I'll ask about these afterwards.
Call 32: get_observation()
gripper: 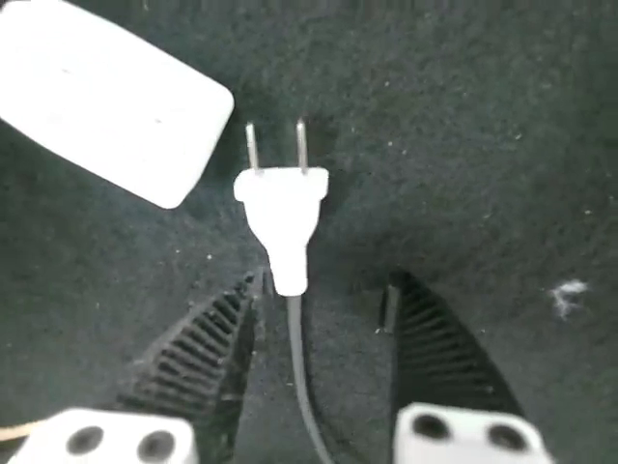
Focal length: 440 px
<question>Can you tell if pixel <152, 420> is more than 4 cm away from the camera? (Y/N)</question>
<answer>Y</answer>
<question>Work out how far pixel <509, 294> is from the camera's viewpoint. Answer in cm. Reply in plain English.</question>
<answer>Pixel <509, 294> lies at roughly 14 cm from the camera.</answer>
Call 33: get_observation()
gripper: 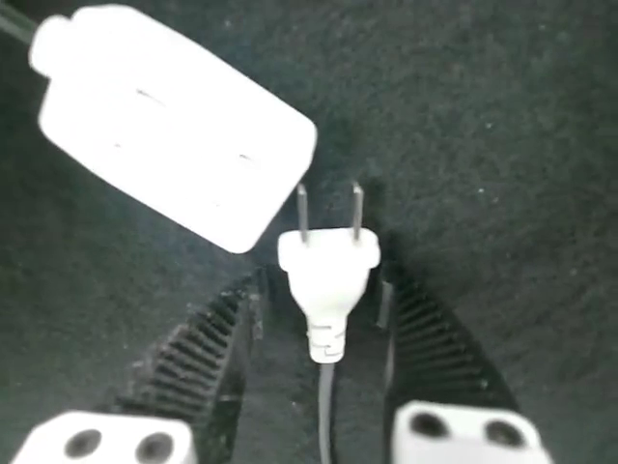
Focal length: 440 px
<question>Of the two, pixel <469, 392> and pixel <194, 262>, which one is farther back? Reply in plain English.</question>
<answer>Comparing how far pixel <469, 392> and pixel <194, 262> are from the camera, the farther is pixel <194, 262>.</answer>
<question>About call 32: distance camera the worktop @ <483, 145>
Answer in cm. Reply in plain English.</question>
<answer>The camera sees the worktop @ <483, 145> at a depth of 12 cm.</answer>
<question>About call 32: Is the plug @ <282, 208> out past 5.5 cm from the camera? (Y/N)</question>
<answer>Y</answer>
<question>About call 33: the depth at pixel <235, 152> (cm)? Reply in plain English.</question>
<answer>Pixel <235, 152> sits 9 cm from the camera.</answer>
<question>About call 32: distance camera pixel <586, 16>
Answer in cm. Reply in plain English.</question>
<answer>Looking through the camera, pixel <586, 16> is about 10 cm away.</answer>
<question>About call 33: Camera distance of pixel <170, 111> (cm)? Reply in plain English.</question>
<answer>In camera coordinates, pixel <170, 111> has a depth of 8 cm.</answer>
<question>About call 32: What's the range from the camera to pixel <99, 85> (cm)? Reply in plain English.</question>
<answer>Pixel <99, 85> has a depth from the camera of 10 cm.</answer>
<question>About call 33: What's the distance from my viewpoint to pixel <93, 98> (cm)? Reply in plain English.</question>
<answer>Relative to the camera, pixel <93, 98> sits at a depth of 8 cm.</answer>
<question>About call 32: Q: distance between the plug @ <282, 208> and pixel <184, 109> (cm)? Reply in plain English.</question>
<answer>Going straight from the plug @ <282, 208> to pixel <184, 109> covers 3 cm.</answer>
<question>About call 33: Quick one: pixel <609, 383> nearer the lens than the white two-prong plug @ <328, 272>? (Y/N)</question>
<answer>N</answer>
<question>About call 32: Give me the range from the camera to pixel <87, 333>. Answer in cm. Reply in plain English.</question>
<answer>The estimated depth of pixel <87, 333> from the camera is 16 cm.</answer>
